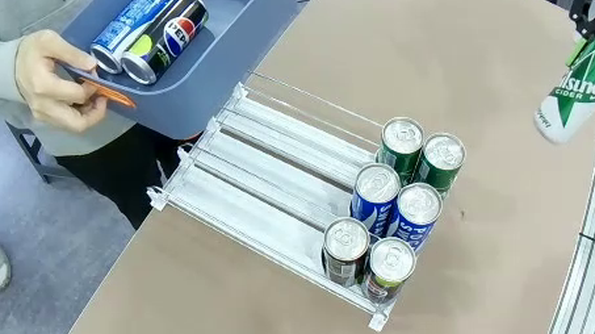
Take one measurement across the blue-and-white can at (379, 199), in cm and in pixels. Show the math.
Real size ≈ 4.7 cm
Opposite edges: (354, 192), (394, 204)
Size in the image = sqrt((394 - 354)^2 + (204 - 192)^2) = 42 px
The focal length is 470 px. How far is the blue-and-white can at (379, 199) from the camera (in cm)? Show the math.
Depth = focal length * real size / size in the image = 470 * 4.7 / 42 = 52.6 cm
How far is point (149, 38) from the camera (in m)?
0.502
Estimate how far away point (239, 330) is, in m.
0.616
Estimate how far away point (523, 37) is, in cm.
77.1
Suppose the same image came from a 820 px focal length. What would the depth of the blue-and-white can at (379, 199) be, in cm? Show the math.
Depth = focal length * real size / size in the image = 820 * 4.7 / 42 = 91.8 cm
